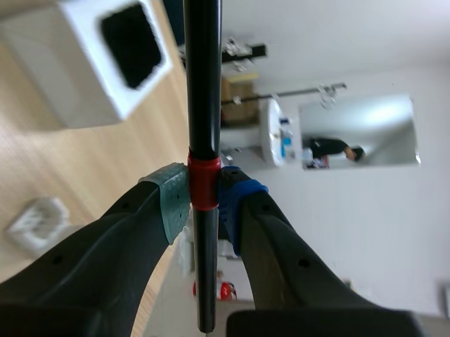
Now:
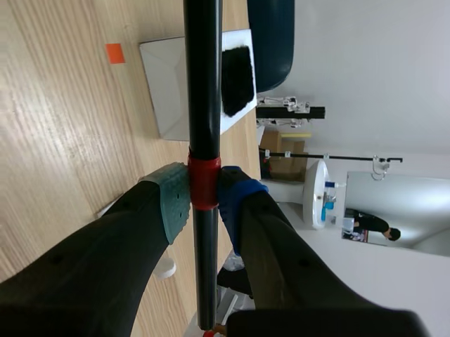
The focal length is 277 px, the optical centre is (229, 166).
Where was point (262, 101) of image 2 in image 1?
hidden
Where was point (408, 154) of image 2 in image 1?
[352, 77]
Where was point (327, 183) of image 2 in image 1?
[281, 120]
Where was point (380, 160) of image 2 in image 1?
[326, 89]
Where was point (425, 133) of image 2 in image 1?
[364, 53]
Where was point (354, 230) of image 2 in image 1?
[315, 158]
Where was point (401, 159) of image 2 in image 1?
[344, 85]
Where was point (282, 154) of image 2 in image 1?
[232, 101]
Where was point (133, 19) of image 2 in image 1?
out of view
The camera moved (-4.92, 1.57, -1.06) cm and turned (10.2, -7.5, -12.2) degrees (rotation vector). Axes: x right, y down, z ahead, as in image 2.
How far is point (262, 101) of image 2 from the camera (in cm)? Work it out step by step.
Match in image 1: hidden, so can't triangulate
Depth by eye ≈ 206.9 cm
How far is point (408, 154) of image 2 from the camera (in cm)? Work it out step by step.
Match in image 1: (352, 77)
Lens distortion: small
Corrected for the turn = (352, 77) rotated by (-10.2, 7.5, 12.2) degrees = (405, 157)
Disparity in x = 405 − 408 = -3 px, too small to triangulate
Depth by eye ≈ 242.6 cm
